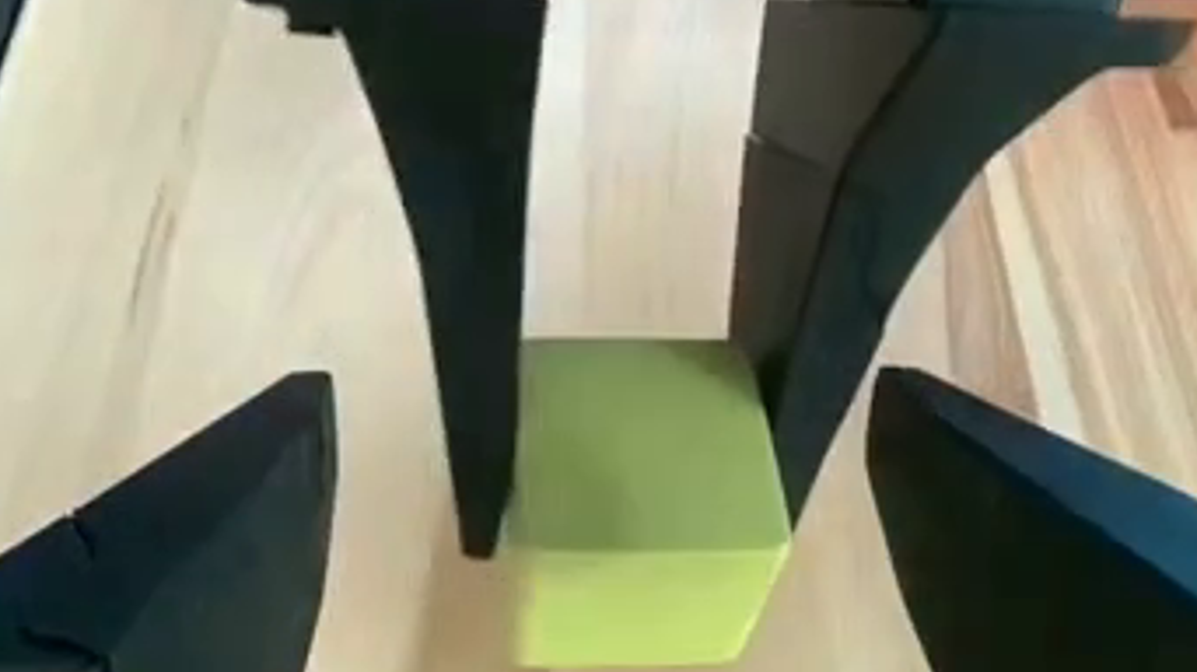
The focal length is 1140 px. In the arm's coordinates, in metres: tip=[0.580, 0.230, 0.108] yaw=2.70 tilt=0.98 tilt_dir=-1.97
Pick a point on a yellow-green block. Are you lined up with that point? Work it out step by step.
Yellow-green block: pixel (645, 533)
Spot straight below the gripper: (615, 507)
Error right in the image ≈ 0.003 m
Error up in the image ≈ -0.003 m
Image right, in the arm's axes = (cos(yaw), sin(yaw)) = (cos(2.70), sin(2.70)) = (-0.904, 0.427)
Image up, in the arm's axes = (-sin(yaw), cos(yaw)) = (-0.427, -0.904)
Move = error right × image right + error up × image up = 0.003 × (-0.904, 0.427) + (-0.003) × (-0.427, -0.904) = (-0.001, 0.004) m
Target = tip + move = (0.580, 0.230) + (-0.001, 0.004) = (0.579, 0.234) m
Length of the move = √((-0.001)² + 0.004²) = 0.004 m
Lined up (within 0.02 m)? 0.004 < 0.02, so yes
